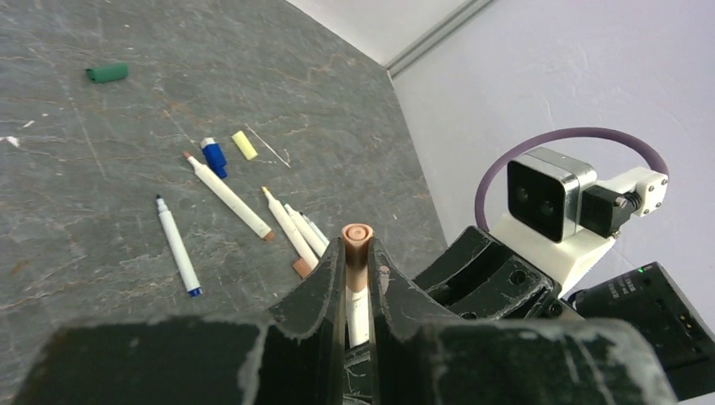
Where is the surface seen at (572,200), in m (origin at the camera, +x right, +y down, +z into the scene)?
(0.106, -0.002, 0.184)

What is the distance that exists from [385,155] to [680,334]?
47.9 centimetres

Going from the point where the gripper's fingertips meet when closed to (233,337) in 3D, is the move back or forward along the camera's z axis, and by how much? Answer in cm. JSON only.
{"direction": "back", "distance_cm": 11.6}

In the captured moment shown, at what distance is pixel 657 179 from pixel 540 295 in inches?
3.28

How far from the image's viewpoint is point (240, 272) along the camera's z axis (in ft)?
1.068

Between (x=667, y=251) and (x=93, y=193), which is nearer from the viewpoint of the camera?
(x=93, y=193)

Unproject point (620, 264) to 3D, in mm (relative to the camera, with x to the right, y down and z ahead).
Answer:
(374, 89, 525)

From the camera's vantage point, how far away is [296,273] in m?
0.372

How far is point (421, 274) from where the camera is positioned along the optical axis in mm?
209

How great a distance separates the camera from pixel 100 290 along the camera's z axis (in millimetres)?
241

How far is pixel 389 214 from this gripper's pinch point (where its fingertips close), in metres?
0.409

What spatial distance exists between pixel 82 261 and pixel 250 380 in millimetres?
270

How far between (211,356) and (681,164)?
0.652 metres

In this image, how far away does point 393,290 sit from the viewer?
0.093 m

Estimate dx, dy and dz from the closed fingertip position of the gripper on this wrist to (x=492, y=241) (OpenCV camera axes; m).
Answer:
(0.074, 0.002, 0.052)

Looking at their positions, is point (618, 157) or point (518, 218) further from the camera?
point (618, 157)

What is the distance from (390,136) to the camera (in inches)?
26.57

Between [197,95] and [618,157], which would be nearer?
[197,95]

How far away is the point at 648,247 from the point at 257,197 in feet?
1.744

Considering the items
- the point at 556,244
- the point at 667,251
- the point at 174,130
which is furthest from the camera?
the point at 667,251

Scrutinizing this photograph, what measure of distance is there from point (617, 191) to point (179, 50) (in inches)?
16.02

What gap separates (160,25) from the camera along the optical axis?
374mm

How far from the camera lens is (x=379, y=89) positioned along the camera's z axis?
72.2cm

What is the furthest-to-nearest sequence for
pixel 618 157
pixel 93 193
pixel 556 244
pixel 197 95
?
pixel 618 157
pixel 197 95
pixel 93 193
pixel 556 244

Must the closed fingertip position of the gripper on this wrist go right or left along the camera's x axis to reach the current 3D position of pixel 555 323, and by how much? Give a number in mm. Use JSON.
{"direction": "right", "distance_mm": 20}

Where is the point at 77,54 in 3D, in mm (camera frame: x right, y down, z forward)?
(-234, -122, 296)

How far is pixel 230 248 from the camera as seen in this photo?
32.8 cm
